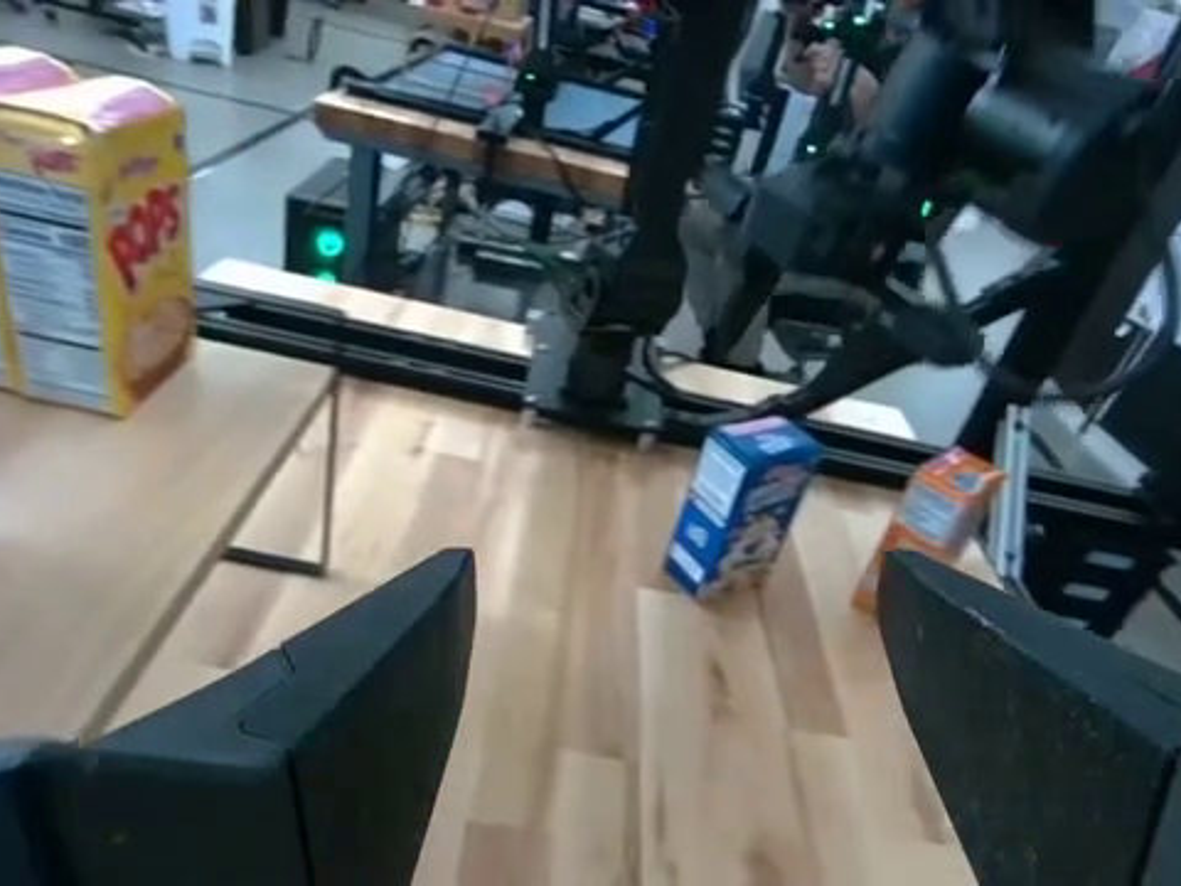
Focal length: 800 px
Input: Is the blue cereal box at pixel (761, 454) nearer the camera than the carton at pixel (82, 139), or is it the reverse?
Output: carton
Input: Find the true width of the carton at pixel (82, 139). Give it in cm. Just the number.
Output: 7.4
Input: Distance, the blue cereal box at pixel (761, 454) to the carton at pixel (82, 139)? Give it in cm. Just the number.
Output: 38.2
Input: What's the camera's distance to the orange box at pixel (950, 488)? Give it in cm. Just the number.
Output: 53.1
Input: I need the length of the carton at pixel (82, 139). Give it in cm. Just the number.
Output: 13.2
